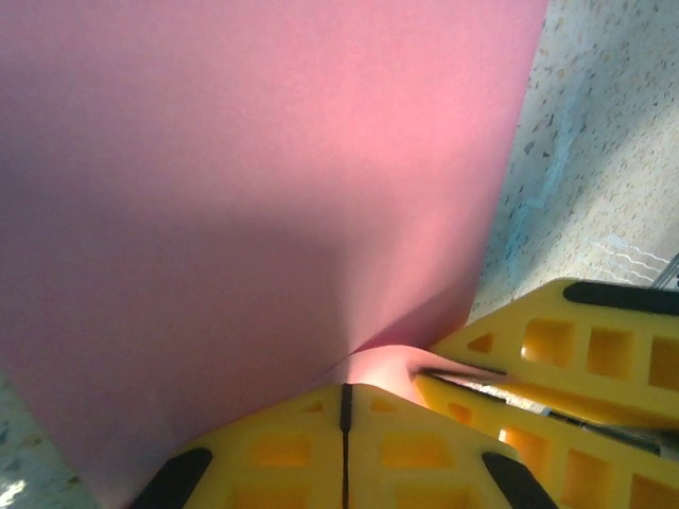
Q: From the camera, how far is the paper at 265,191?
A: ~5.7 cm
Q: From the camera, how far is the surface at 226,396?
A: ~6.8 cm
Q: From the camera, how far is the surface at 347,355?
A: ~8.8 cm
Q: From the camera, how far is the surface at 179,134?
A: ~4.6 cm
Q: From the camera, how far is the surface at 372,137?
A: ~6.6 cm
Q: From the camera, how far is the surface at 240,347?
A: ~6.6 cm
